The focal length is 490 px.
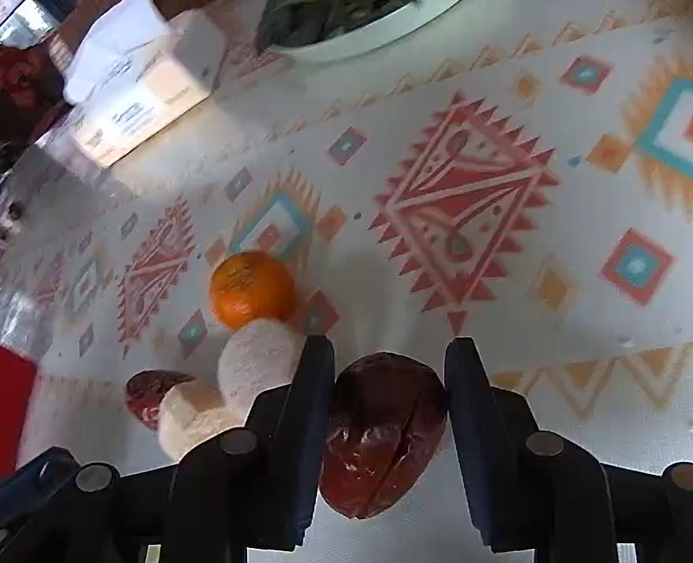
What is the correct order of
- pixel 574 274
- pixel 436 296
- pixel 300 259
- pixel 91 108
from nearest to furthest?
pixel 574 274, pixel 436 296, pixel 300 259, pixel 91 108

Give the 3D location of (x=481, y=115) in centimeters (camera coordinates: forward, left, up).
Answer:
(18.1, -5.4, 6.6)

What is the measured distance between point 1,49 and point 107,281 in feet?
12.207

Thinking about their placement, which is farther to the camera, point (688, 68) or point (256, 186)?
point (256, 186)

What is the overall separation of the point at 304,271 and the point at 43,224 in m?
0.427

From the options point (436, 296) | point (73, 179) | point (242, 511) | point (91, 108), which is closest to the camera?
point (242, 511)

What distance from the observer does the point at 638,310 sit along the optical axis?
11.5cm

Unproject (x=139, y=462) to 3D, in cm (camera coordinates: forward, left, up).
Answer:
(19.6, 9.5, -8.4)

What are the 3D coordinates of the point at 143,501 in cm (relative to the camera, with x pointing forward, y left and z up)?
(7.4, 3.6, -3.9)

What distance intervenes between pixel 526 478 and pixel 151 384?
0.492 feet

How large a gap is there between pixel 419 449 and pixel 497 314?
5.0cm

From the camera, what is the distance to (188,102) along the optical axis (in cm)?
34.5

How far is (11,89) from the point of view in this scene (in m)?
2.732

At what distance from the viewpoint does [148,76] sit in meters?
0.323

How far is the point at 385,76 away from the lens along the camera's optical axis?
9.12 inches

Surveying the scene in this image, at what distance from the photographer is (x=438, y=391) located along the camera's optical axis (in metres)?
0.114

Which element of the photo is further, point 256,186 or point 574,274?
point 256,186

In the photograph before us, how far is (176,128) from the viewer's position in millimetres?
356

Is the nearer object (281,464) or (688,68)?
(281,464)

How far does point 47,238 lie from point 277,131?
12.57 inches

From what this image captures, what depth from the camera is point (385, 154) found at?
7.97 inches

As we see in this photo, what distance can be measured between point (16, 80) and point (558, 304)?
383.9 centimetres

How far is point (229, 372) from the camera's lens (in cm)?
14.5
